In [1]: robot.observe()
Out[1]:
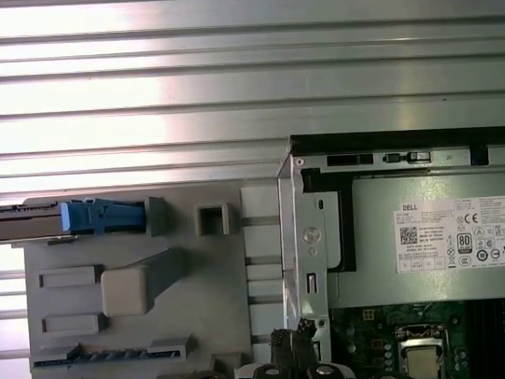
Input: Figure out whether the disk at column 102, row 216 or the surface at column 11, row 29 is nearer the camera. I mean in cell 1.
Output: Measured from the camera, the closer of the surface at column 11, row 29 and the disk at column 102, row 216 is the disk at column 102, row 216.
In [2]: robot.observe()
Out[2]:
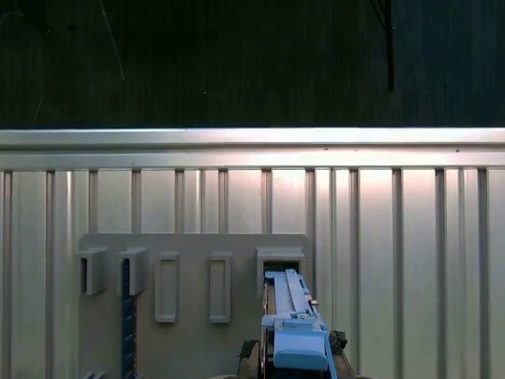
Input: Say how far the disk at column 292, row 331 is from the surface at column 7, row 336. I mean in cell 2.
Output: Straight-line distance, the disk at column 292, row 331 to the surface at column 7, row 336: 32.6 cm.
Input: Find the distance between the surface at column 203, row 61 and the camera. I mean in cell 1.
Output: The depth of the surface at column 203, row 61 is 38.6 cm.
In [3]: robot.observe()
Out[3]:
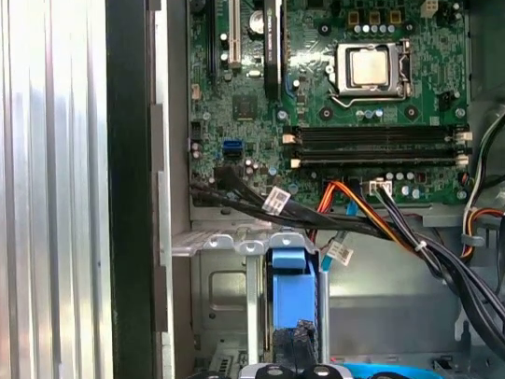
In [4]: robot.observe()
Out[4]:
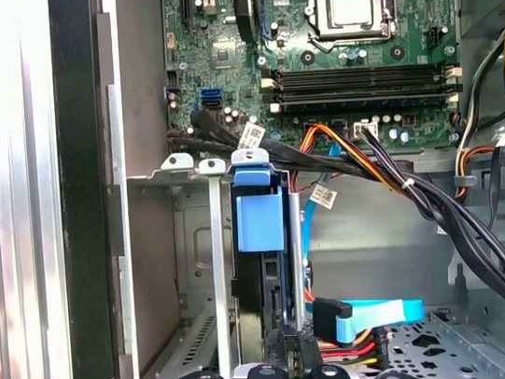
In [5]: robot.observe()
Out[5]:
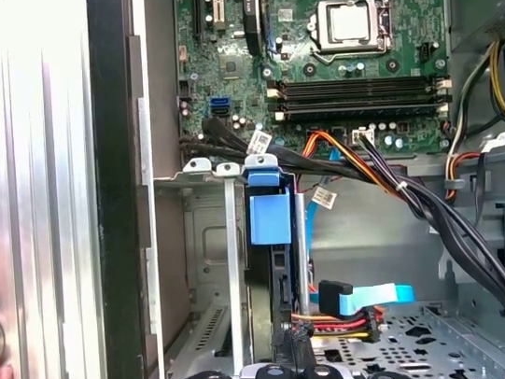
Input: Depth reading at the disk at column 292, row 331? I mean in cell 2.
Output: The camera sees the disk at column 292, row 331 at a depth of 13.0 cm.
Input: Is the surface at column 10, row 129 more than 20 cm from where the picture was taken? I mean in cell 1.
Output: yes
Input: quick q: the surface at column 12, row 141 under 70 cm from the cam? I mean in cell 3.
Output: yes
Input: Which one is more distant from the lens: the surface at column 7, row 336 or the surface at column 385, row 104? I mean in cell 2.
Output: Given the surface at column 7, row 336 and the surface at column 385, row 104, the farther one from the lens is the surface at column 385, row 104.
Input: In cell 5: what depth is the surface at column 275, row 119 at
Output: The range from the camera to the surface at column 275, row 119 is 31.7 cm.
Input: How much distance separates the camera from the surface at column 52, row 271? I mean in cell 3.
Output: As far as I can tell, the surface at column 52, row 271 is 34.9 cm from the camera.
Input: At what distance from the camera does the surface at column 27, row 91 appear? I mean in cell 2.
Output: The distance between the lens and the surface at column 27, row 91 is 119.7 cm.
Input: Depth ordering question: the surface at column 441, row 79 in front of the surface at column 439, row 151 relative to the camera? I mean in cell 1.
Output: no
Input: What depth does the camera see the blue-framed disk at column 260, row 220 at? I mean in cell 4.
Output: The range from the camera to the blue-framed disk at column 260, row 220 is 17.2 cm.
